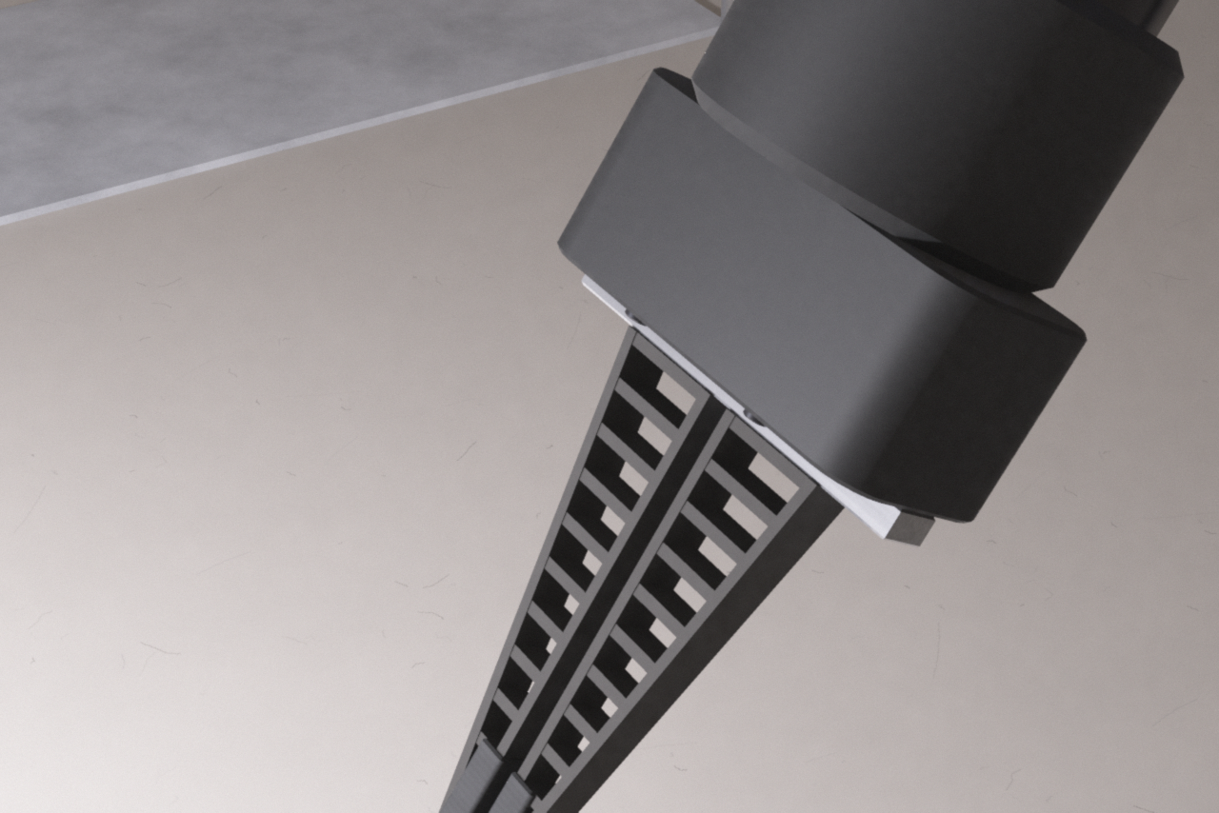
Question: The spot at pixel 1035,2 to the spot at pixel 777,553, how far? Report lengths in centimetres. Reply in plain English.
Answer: About 10.1 centimetres apart.

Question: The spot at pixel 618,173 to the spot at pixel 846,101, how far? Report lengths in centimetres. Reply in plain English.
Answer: About 5.9 centimetres apart.

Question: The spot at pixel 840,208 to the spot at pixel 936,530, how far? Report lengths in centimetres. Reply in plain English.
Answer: About 69.8 centimetres apart.

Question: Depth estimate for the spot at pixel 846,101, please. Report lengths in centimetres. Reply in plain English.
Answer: 33.6 centimetres from the camera.

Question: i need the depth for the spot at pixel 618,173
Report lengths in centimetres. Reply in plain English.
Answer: I'd estimate 38.3 centimetres.

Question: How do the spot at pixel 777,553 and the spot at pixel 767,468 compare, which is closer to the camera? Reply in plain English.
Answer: Pretty sure it's the spot at pixel 777,553.

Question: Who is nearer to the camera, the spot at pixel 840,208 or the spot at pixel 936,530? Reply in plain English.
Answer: Closer: the spot at pixel 840,208

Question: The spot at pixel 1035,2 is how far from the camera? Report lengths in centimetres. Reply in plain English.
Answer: 32.8 centimetres, roughly.

